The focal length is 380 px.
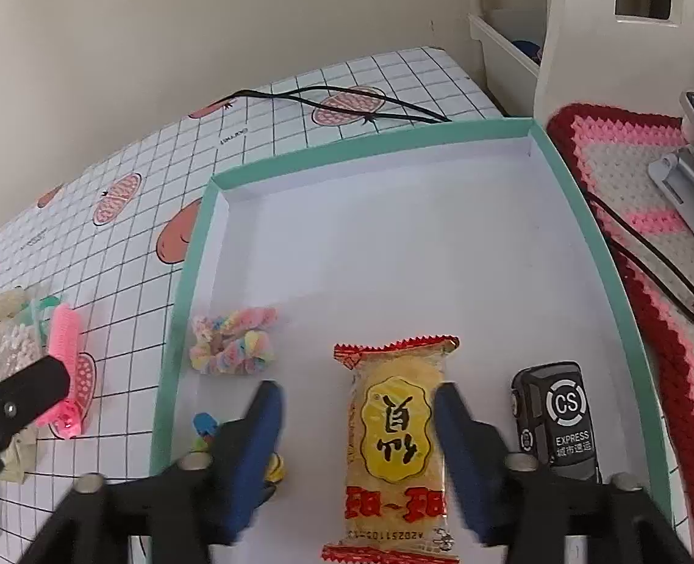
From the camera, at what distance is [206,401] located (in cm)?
19.1

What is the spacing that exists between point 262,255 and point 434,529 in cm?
18.3

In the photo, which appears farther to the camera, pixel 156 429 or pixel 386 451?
pixel 156 429

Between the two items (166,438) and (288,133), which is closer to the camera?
(166,438)

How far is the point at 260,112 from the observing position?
34.6 centimetres

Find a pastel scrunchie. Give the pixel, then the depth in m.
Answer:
[233,342], 0.168 m

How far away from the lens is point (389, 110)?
11.69 inches

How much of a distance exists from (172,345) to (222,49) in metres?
0.40

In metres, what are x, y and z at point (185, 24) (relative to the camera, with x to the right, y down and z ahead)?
(-0.204, -0.325, 0.358)

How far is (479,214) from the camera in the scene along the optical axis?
0.693 feet

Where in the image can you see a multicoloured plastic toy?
(207, 426)

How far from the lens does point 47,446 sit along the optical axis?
0.20 m

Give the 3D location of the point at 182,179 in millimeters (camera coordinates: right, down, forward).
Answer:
(-153, -96, 316)

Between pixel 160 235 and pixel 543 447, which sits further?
pixel 160 235

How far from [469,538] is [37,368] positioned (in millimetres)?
188

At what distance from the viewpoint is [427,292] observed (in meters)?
0.19

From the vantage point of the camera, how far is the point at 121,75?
0.39 metres

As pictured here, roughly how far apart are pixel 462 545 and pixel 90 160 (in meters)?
0.66

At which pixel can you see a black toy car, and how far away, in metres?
(555, 420), 0.120 metres

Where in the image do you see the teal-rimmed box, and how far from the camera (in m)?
(579, 203), 0.172 m

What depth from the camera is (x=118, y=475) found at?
17.8 centimetres

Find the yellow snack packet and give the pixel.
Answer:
(394,447)
